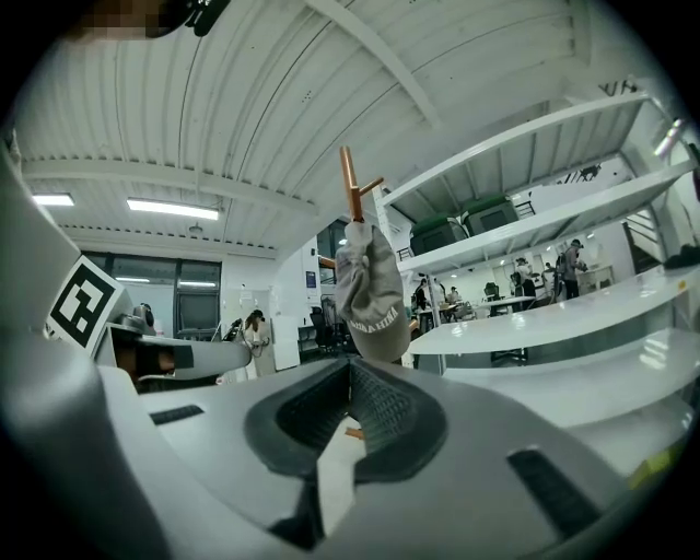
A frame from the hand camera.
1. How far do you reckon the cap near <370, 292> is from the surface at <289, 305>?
They're about 359.9 cm apart.
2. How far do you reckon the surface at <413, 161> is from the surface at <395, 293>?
They're about 173.5 cm apart.
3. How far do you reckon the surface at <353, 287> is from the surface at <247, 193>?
They're about 216.8 cm apart.
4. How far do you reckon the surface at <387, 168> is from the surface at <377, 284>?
They're about 180.3 cm apart.
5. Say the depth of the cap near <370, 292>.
25.6 cm from the camera.
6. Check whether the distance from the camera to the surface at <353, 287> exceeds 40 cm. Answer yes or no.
no
